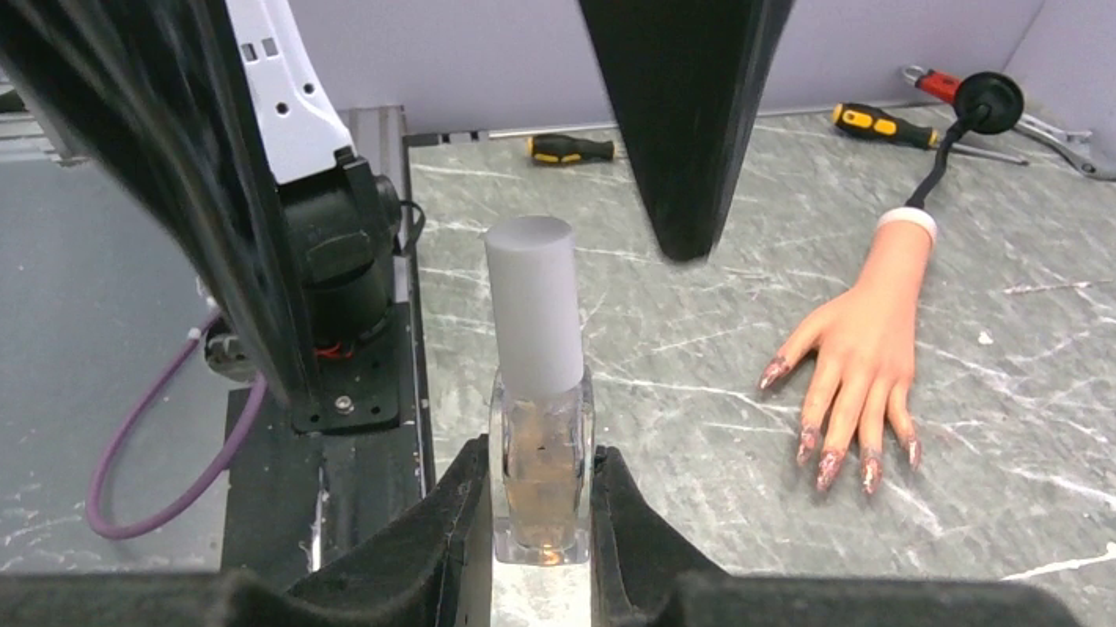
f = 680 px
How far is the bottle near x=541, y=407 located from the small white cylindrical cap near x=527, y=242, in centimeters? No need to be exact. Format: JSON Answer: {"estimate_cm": 3}
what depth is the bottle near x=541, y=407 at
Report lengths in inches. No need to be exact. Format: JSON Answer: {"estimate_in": 5}
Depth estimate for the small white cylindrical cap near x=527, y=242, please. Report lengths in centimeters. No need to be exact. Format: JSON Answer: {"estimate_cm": 12}
